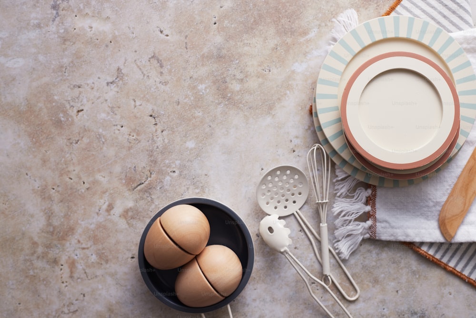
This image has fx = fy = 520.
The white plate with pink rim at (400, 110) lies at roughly 43.9 cm from the camera.
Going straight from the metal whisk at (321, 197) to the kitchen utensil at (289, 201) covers 3.0 cm.
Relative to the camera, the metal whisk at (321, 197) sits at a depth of 47.7 cm.
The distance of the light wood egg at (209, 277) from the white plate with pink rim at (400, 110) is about 21.0 cm.
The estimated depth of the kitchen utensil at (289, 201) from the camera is 47.1 cm.
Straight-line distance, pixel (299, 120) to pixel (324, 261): 12.9 cm.
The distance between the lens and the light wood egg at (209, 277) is 41.1 cm.
